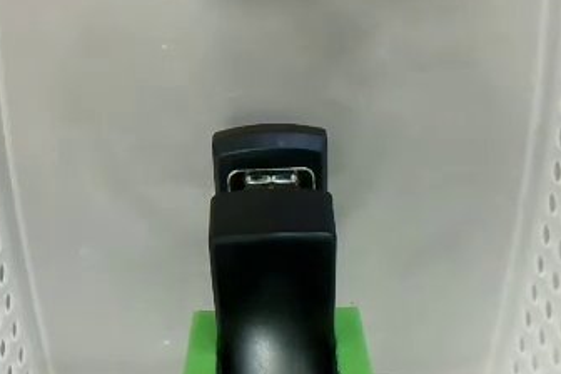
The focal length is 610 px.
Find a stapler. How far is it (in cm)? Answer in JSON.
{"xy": [272, 318], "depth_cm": 12.6}
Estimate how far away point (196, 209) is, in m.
0.202
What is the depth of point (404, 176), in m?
0.200
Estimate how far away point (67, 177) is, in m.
0.196
